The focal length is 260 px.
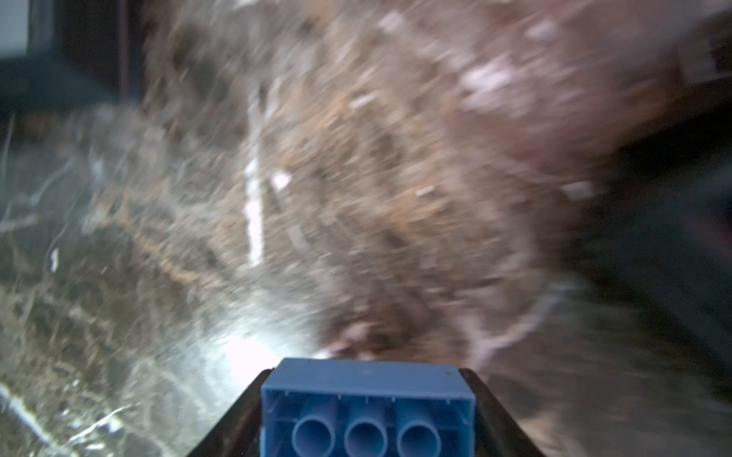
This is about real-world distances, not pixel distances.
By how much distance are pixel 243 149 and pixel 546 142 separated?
0.487 feet

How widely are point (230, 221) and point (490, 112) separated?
0.14 metres

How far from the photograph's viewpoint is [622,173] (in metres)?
0.12

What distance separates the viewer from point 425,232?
12.3 centimetres

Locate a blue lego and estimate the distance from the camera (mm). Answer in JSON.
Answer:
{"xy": [366, 379], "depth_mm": 82}

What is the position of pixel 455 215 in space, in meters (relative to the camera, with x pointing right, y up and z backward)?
(0.044, 0.009, -0.122)

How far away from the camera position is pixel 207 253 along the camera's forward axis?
0.423 ft

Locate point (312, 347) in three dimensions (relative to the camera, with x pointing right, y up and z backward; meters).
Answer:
(-0.024, -0.050, -0.123)

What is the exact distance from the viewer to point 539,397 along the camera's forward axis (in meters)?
0.12

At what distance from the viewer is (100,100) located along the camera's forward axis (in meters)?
0.13

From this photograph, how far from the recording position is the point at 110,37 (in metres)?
0.12

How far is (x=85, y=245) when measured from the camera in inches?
5.24

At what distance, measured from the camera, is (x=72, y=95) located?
12.7 cm

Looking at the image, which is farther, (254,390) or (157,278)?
(157,278)

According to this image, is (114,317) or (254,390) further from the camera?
(114,317)

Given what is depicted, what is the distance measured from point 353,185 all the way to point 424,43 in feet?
0.25

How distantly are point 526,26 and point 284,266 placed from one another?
0.531 ft
